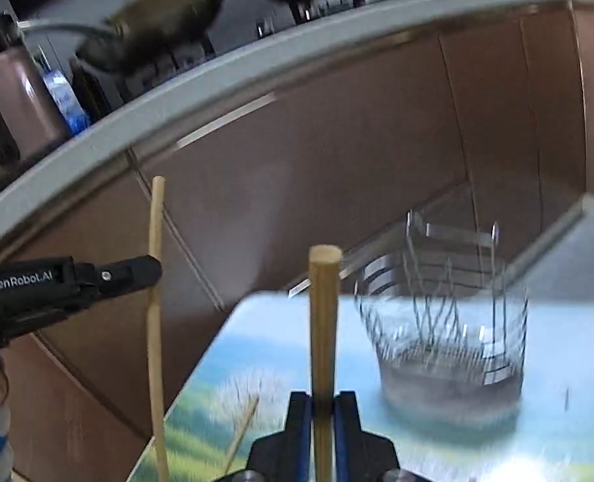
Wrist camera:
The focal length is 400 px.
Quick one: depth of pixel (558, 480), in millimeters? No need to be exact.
Around 239mm.

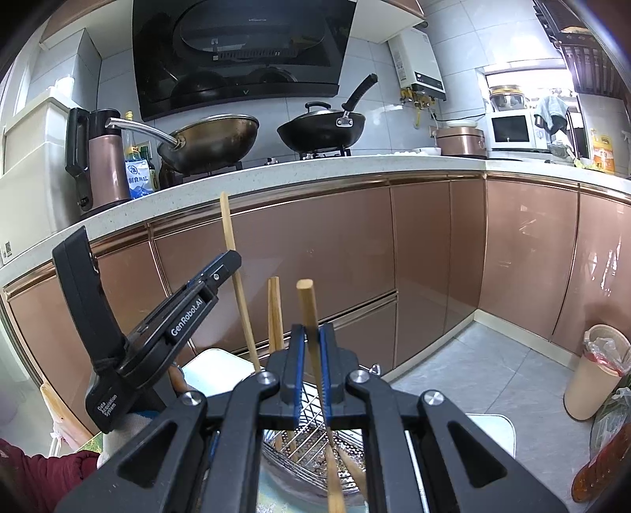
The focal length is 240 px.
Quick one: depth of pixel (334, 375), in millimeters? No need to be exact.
Around 83mm.

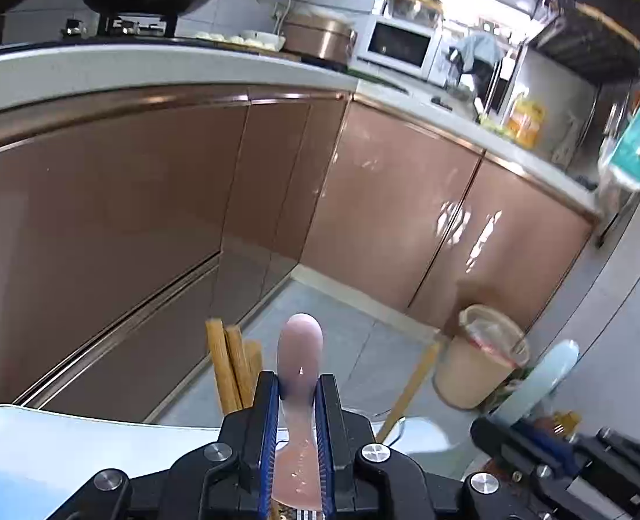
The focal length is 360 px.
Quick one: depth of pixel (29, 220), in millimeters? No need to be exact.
Around 256mm.

